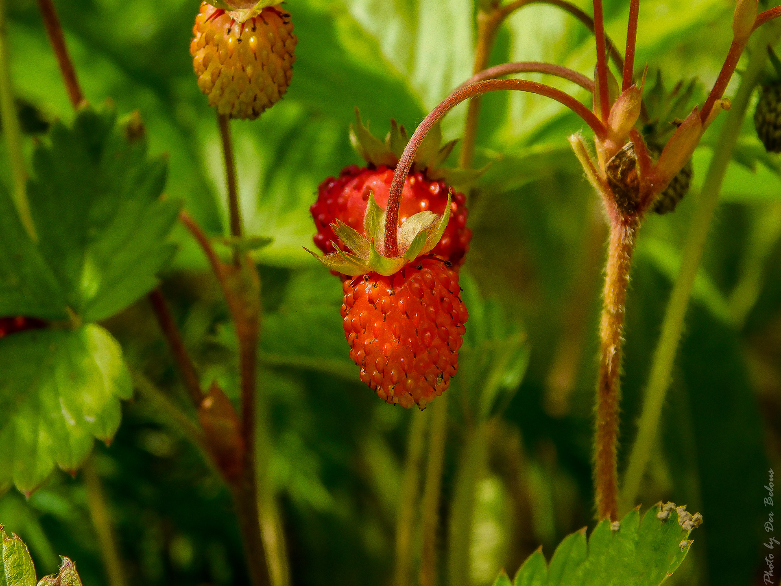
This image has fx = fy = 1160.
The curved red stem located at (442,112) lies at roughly 0.095 m from the camera.
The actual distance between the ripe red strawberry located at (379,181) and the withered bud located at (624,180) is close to 0.021 m.
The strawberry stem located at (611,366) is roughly 0.002 m across.
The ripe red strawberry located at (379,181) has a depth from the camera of 0.101 m.
